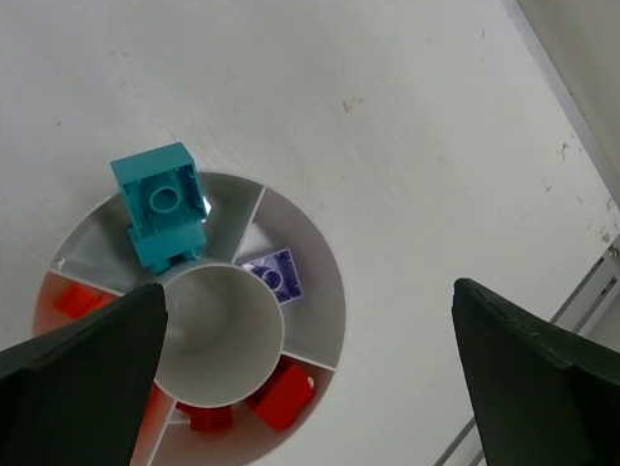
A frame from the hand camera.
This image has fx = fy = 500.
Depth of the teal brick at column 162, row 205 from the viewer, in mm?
218 mm.
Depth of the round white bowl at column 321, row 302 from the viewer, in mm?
280 mm.
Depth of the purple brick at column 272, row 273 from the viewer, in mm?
296 mm.
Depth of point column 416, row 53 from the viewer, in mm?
389 mm.
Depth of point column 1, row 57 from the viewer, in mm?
287 mm.
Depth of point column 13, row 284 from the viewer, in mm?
290 mm.
